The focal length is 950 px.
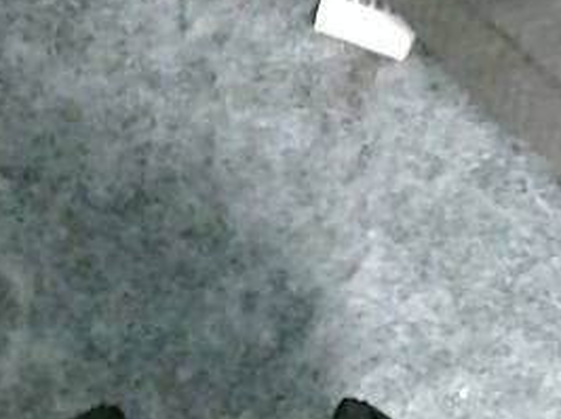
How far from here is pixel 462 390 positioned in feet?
0.444

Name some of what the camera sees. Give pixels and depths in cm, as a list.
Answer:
- small white label (363,5): 13.8 cm

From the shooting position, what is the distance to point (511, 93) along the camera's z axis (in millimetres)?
136

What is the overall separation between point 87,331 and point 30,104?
1.29 inches

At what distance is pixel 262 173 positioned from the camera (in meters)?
0.135

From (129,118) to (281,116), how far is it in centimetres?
2.2

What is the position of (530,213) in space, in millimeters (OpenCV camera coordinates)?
(36, 1, 140)

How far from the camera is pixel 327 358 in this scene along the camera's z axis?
0.133 metres

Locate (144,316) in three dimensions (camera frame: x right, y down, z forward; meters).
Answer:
(-0.019, 0.015, 0.131)

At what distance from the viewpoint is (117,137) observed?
0.133m

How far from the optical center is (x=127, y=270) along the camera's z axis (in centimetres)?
13.1

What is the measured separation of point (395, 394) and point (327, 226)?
26mm

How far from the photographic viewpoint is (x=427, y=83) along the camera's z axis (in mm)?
140

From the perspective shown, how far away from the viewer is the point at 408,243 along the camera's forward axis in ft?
0.449
